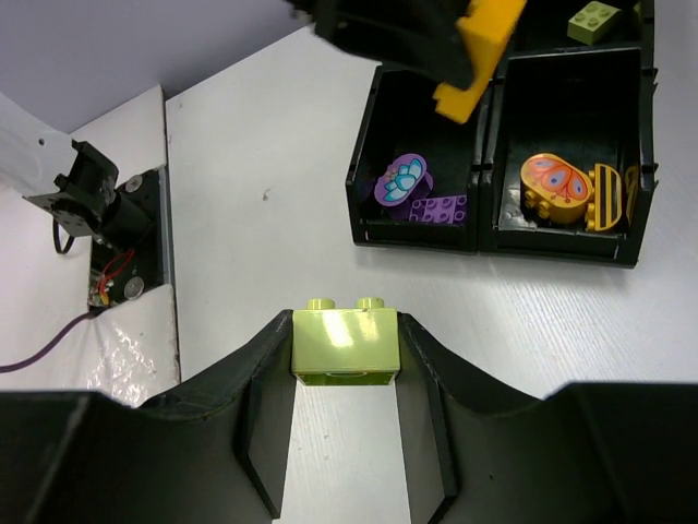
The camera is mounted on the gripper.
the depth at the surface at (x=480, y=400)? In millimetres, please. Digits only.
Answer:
73
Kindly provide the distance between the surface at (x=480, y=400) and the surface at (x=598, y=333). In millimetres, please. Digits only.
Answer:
329
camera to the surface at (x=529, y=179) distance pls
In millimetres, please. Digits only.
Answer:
381
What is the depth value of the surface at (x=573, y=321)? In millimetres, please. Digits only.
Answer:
355
